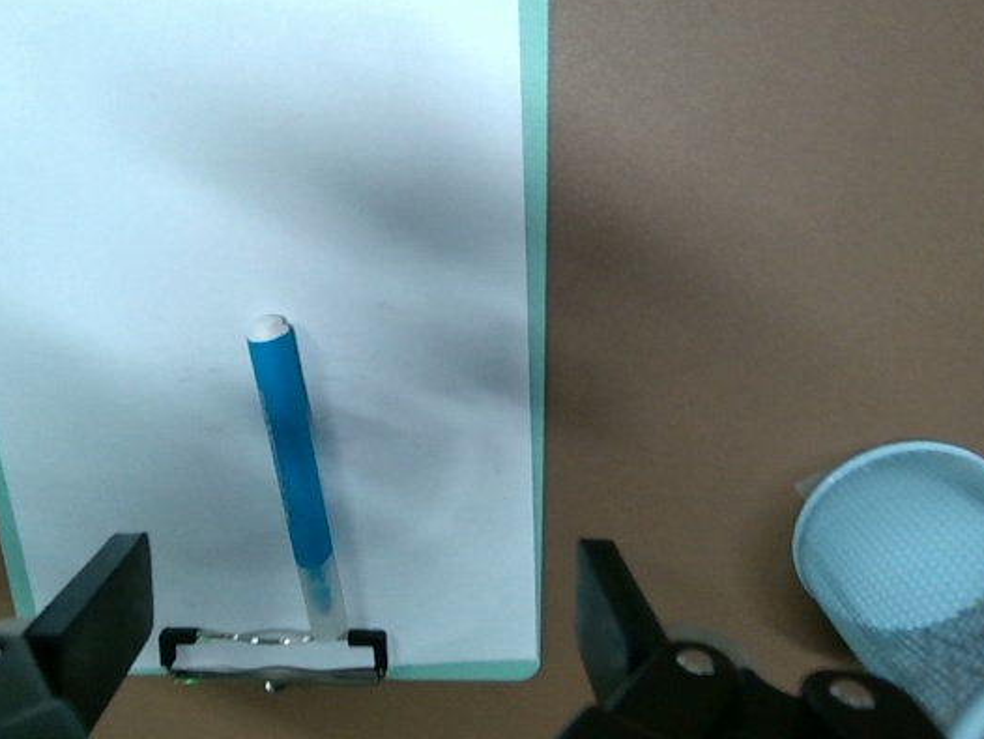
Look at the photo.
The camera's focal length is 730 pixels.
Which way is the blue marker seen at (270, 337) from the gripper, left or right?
Left

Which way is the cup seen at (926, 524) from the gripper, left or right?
Right

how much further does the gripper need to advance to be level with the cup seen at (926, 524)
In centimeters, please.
Approx. 9.9 cm

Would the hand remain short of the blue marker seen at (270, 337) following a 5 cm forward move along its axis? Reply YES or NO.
YES

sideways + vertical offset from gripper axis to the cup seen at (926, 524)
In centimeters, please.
20.2 cm right, 3.9 cm down

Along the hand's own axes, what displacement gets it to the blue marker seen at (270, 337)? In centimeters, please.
4.1 cm left, 3.3 cm up, 9.8 cm forward

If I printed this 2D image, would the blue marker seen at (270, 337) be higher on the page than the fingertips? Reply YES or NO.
YES

